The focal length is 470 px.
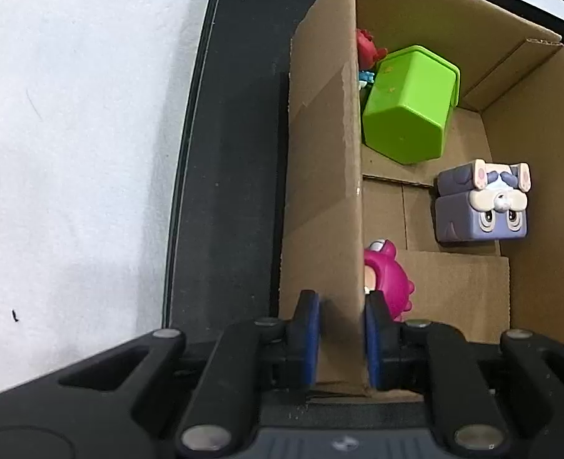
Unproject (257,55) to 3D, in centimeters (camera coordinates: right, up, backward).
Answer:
(-1.8, 11.0, -28.3)

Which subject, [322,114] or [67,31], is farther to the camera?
[67,31]

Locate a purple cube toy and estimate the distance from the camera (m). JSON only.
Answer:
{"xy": [484, 202], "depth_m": 0.240}

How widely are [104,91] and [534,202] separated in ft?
0.88

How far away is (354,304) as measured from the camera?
142 millimetres

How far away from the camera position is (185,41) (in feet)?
0.90

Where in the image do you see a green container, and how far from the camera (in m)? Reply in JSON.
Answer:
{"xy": [409, 105], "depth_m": 0.235}

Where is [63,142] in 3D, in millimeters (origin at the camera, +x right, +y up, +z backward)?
(-122, 45, -235)

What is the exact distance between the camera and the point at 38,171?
0.23 meters

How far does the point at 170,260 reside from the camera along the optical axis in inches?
8.43

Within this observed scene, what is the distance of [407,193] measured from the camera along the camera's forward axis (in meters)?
0.28

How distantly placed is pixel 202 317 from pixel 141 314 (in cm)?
3.1

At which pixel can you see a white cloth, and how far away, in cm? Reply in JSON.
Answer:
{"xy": [5, 86], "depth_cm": 23.2}

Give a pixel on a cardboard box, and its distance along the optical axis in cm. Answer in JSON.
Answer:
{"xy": [549, 174], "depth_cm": 24.6}

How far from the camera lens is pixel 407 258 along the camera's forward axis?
10.17 inches

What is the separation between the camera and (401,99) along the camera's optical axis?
236 millimetres

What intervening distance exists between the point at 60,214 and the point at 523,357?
0.22 meters

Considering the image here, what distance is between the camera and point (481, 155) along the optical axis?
0.30m

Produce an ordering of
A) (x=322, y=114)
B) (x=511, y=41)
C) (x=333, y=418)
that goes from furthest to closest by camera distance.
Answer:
(x=511, y=41), (x=333, y=418), (x=322, y=114)

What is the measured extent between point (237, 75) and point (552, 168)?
201mm

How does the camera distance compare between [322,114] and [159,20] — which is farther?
[159,20]

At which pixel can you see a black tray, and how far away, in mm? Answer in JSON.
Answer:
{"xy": [231, 149], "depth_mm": 259}
